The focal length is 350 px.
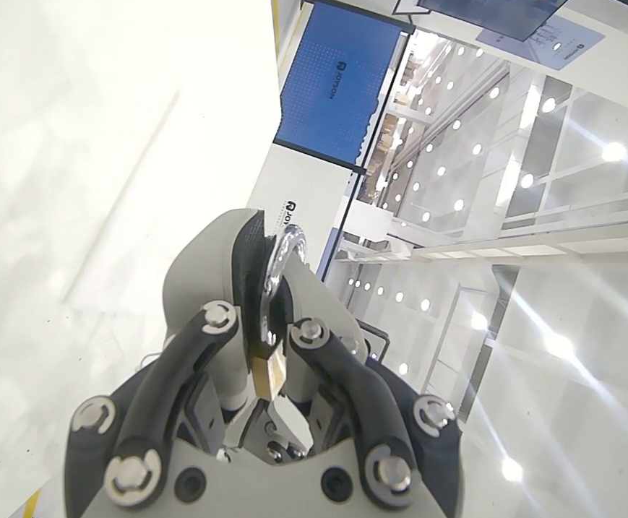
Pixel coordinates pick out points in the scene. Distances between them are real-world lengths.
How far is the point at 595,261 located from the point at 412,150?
3.378 m

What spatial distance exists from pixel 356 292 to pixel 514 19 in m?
5.772

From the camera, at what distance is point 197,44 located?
27.5cm

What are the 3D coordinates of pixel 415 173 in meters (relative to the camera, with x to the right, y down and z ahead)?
(1.913, -1.636, 6.756)

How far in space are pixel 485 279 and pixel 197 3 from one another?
20.465ft

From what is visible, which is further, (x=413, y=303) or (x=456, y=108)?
(x=413, y=303)

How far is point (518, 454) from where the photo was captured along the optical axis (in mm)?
4862

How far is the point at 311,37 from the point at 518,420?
17.884ft

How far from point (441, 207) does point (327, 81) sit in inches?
147.86

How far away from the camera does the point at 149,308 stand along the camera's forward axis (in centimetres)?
41.9

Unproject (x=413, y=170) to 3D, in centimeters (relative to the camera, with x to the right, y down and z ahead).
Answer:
(188.7, -167.8, 675.3)

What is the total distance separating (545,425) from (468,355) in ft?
4.549

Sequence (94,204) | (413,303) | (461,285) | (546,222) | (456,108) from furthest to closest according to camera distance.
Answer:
(413,303) > (461,285) > (456,108) > (546,222) > (94,204)

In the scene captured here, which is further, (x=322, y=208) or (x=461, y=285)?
(x=461, y=285)

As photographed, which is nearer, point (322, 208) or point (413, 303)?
point (322, 208)

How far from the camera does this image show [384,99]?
10.895ft

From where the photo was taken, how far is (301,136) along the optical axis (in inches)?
129.60

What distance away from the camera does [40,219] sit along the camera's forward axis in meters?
0.181

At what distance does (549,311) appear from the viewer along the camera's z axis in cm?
493.3

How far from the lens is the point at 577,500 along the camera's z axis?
4.227 meters

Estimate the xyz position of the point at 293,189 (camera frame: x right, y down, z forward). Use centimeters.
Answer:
(-19.3, -66.3, 329.5)

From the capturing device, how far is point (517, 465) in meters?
4.836

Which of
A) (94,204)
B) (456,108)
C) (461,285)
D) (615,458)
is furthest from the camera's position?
(461,285)
